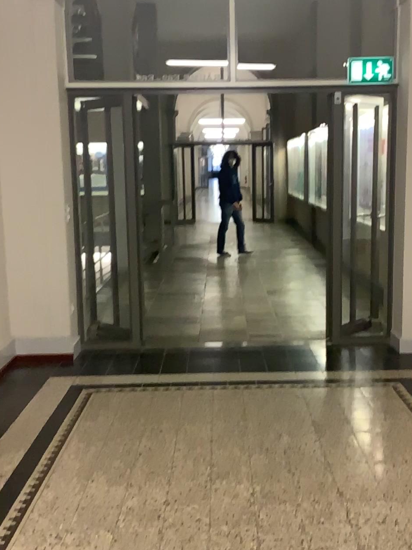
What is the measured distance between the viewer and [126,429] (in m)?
4.09

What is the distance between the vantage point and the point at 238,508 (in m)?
3.13

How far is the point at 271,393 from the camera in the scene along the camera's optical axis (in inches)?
184

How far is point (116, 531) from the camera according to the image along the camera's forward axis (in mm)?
2963

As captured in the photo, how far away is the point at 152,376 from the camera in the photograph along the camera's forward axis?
4.96 meters

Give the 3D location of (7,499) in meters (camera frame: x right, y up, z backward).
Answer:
(-0.91, -1.03, -3.28)

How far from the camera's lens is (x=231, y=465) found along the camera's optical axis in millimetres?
3569

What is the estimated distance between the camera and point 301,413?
169 inches

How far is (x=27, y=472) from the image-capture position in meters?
3.55

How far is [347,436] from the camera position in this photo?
3.92m
